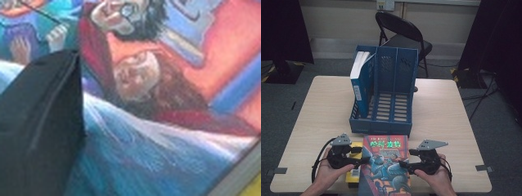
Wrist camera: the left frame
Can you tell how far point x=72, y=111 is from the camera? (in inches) ~3.5 inches
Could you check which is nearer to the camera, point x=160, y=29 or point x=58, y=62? Point x=58, y=62
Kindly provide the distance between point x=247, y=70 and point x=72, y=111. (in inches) ~1.8 inches
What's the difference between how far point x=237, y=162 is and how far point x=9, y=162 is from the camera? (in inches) ~1.2 inches
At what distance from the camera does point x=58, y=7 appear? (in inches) ~5.4 inches
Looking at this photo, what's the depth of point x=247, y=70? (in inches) ~4.2 inches
